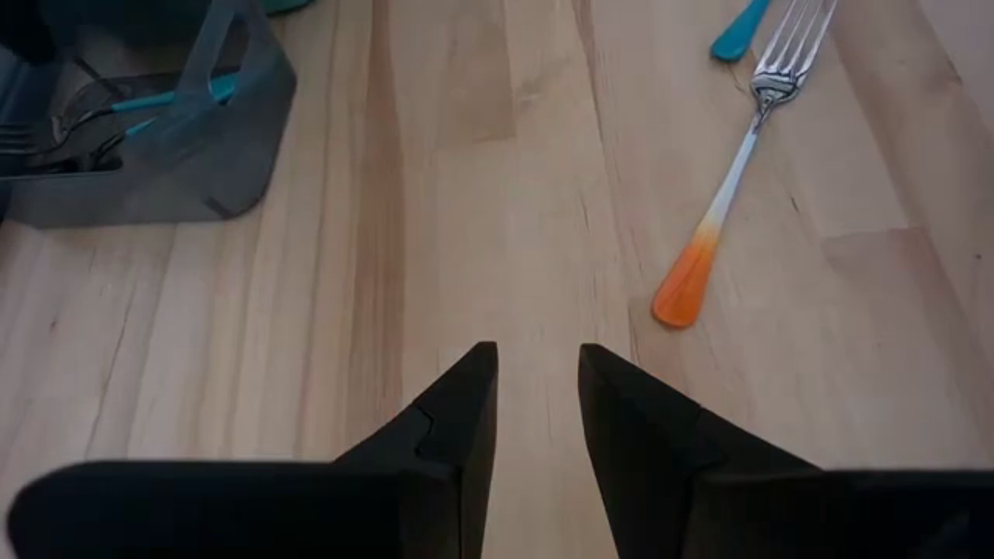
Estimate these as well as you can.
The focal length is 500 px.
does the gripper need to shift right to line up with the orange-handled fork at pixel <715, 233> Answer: yes
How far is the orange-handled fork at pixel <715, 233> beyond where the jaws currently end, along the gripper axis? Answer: 14.2 cm
